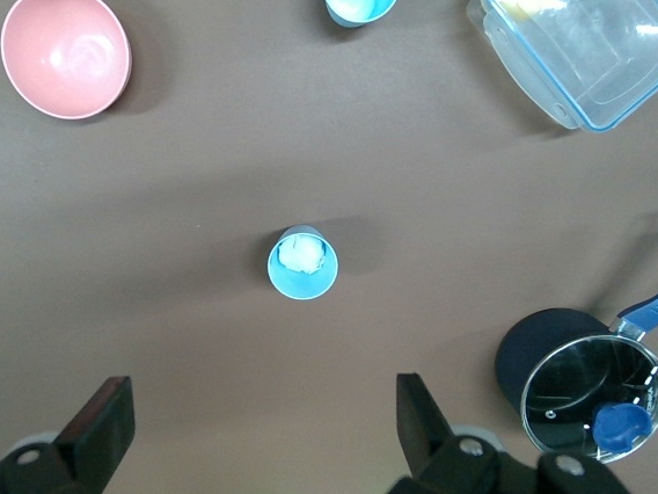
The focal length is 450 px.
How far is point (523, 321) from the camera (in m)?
0.594
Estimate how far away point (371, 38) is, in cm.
51.7
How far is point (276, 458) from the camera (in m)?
0.644
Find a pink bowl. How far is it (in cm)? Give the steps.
Location: (65, 46)
Edges: (9, 78), (119, 23)
Size in the image = sqrt((119 - 9)^2 + (78 - 23)^2) = 123 px
Physical size ≈ 13.1 cm
Distance from the camera = focal length * physical size / size in the image = 450 * 13.1 / 123 = 47.9 cm
